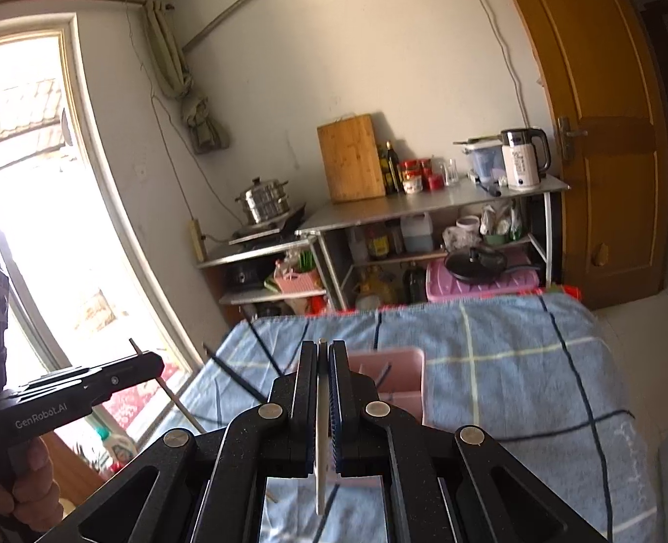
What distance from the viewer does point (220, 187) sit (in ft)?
5.818

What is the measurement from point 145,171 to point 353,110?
1.138 m

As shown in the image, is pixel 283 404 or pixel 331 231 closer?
pixel 283 404

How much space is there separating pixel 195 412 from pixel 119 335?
3272mm

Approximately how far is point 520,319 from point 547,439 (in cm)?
24.6

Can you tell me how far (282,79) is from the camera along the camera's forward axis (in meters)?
1.455

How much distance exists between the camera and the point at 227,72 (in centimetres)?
147.9

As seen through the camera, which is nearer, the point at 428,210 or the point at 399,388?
the point at 399,388

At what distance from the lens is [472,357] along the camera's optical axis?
0.433 m

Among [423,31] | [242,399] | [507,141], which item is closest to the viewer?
[242,399]

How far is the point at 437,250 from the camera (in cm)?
151.0

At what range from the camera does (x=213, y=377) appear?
577mm

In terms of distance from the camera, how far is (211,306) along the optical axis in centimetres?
165.3

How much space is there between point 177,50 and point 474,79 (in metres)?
1.702

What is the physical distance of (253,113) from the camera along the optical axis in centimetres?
158.3

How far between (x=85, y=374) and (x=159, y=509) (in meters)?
0.136

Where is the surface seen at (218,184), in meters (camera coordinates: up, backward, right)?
(0.552, -1.760, -0.723)

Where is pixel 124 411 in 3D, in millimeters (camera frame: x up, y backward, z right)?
(-940, -1511, -1391)

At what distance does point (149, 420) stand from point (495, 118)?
2.451 metres

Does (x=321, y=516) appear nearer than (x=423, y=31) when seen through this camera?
Yes

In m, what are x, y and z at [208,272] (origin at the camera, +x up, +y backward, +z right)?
(-0.008, -1.647, -0.724)

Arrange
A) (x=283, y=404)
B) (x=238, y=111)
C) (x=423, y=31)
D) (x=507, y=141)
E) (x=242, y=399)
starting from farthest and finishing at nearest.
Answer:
(x=238, y=111) > (x=423, y=31) > (x=507, y=141) > (x=242, y=399) > (x=283, y=404)

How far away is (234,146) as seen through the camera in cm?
170.5
